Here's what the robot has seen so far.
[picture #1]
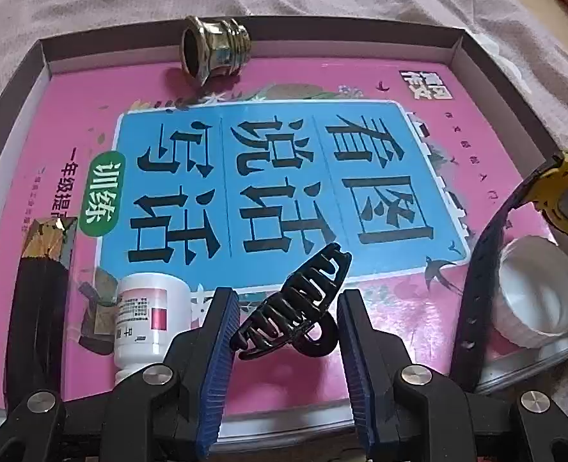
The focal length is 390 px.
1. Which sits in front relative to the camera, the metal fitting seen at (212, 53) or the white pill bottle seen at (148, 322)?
the white pill bottle
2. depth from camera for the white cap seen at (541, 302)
152 millimeters
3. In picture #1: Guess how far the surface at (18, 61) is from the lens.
226 millimeters
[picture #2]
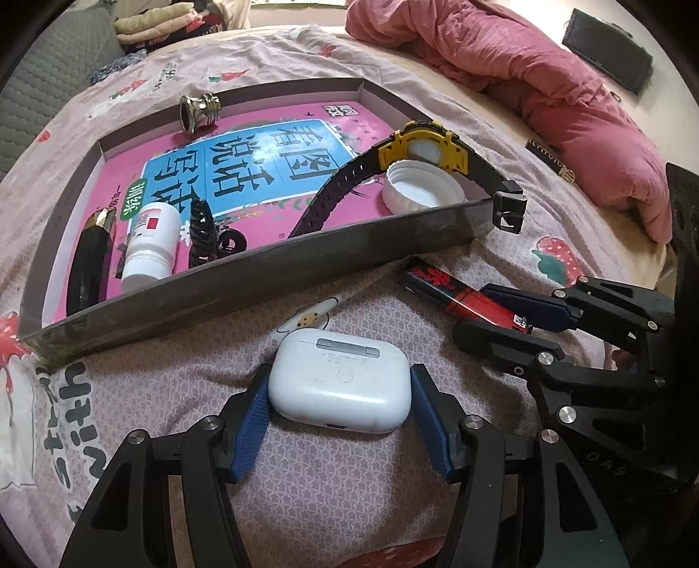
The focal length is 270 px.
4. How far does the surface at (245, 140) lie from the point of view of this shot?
183 millimeters
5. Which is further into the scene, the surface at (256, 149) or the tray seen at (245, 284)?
the surface at (256, 149)
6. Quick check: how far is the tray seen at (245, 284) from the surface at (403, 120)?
208 millimeters
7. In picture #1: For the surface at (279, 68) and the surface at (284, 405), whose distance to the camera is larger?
the surface at (279, 68)
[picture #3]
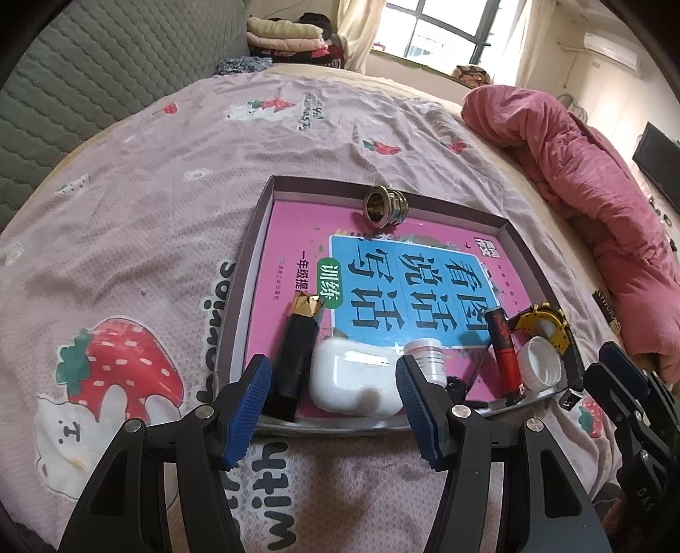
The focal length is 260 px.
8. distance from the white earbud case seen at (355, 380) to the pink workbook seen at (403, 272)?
119 millimeters
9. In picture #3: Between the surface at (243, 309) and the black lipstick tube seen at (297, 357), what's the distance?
53 millimeters
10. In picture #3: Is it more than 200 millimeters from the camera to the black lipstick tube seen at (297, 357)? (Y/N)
N
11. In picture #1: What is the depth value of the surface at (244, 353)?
112 millimeters
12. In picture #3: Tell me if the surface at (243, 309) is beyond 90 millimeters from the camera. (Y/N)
Y
